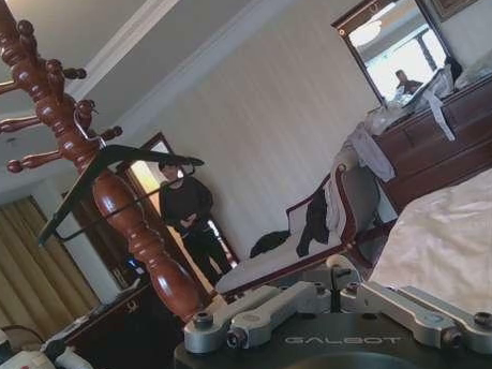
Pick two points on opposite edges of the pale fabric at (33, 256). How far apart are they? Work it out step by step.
Actual span ≈ 147.0 cm
Opposite edges: (33, 204), (33, 327)
Span in the image = 327 − 204 = 123 px
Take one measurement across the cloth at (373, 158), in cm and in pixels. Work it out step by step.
Actual span ≈ 49.3 cm
Opposite edges: (354, 130), (388, 180)
Span in the image = √((388 − 354)² + (180 − 130)²) = 60 px
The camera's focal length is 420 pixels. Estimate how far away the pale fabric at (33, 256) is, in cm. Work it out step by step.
Depth = focal length × actual span / span in the image = 420 × 147.0 / 123 = 502.0 cm
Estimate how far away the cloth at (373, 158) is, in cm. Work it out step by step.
Depth = focal length × actual span / span in the image = 420 × 49.3 / 60 = 345.1 cm
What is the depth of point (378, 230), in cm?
401.7
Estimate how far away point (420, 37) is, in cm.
338.9
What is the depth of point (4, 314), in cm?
434.9
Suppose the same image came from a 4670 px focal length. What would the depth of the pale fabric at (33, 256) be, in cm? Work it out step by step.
Depth = focal length × actual span / span in the image = 4670 × 147.0 / 123 = 5581.2 cm
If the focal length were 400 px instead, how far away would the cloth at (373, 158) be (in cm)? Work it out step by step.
Depth = focal length × actual span / span in the image = 400 × 49.3 / 60 = 328.7 cm
